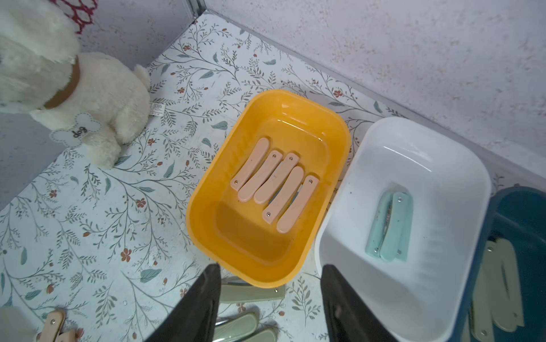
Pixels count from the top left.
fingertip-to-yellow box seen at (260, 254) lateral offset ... left: 17 mm
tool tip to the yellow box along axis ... 143 mm
